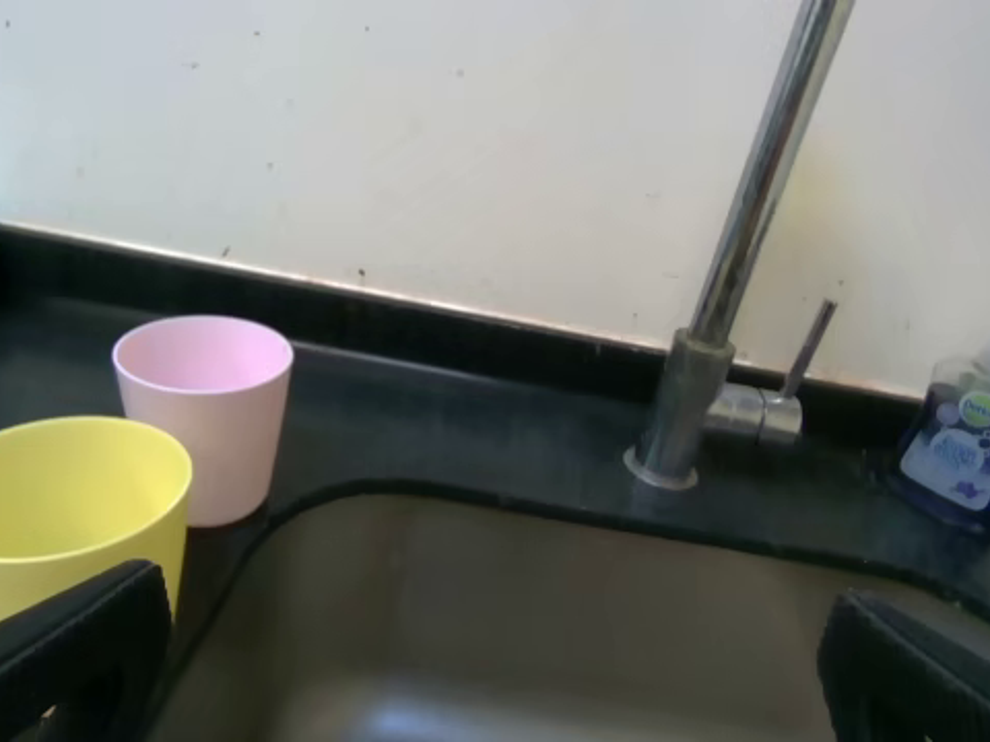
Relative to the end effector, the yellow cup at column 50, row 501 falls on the left.
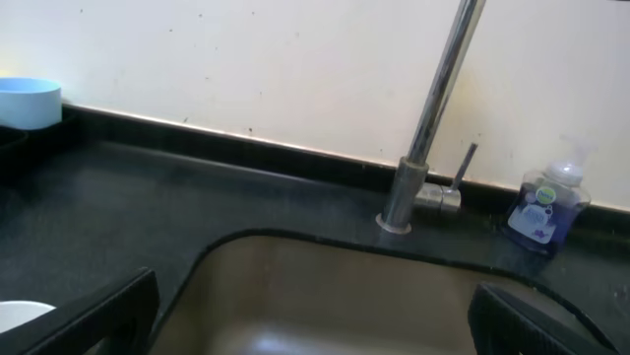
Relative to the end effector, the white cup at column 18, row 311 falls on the left.
